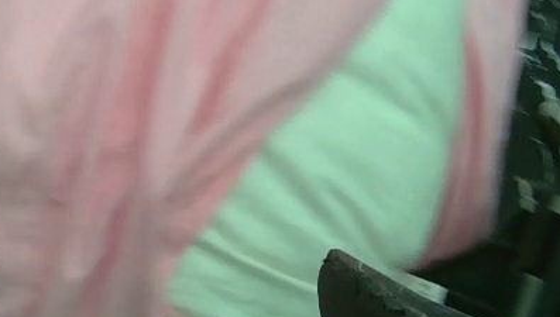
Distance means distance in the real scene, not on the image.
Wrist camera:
d(the point at (436, 279), the point at (447, 71)): 5 inches.
depth reading for the point at (504, 179): 24 inches.
the point at (390, 26) depth estimate: 12 inches.
measured distance the point at (387, 305) to the point at (43, 90): 7 inches.
nearer to lens (the point at (436, 279) / the point at (387, 305)): The point at (387, 305).
the point at (358, 109) vs the point at (43, 90) nearer: The point at (43, 90).
